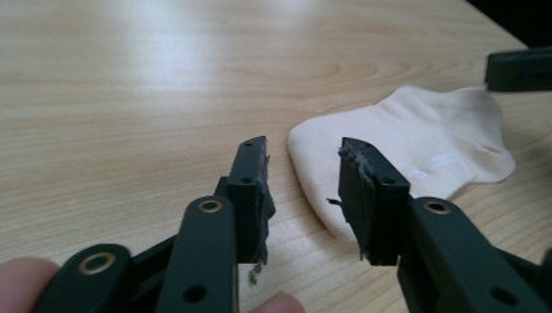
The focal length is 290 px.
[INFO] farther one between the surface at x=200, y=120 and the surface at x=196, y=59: the surface at x=196, y=59
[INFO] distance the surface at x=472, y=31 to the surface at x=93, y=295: 53.0 centimeters
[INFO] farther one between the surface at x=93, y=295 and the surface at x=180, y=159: the surface at x=180, y=159
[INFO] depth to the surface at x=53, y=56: 14.8 centimeters
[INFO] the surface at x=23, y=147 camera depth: 11.5 centimeters
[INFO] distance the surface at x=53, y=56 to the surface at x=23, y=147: 5.9 centimeters
